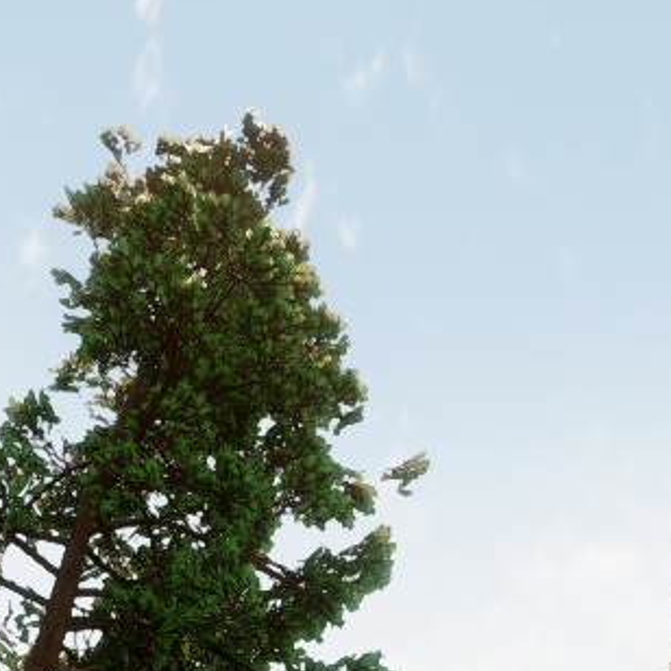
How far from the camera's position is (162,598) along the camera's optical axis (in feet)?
55.4

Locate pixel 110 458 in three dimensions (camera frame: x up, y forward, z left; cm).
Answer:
(-275, 1503, 502)

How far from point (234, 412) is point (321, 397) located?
7.87ft

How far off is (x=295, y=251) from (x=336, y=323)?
8.39m

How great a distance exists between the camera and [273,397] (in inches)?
719

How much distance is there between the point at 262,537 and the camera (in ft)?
64.3

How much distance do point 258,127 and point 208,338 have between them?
38.2 feet

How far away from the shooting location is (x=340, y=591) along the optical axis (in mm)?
13996

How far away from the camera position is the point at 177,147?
27845mm

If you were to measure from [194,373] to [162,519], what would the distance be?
12.2ft

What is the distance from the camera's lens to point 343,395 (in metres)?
19.6

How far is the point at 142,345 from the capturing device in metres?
16.9

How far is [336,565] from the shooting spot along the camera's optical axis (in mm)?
14052

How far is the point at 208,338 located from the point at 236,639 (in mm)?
7456

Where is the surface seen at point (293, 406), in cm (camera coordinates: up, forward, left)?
(-209, 1966, 126)

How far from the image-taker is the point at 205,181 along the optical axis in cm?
2596

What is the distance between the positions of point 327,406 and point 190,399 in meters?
3.58

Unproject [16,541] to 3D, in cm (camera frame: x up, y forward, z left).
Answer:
(-478, 1540, 746)
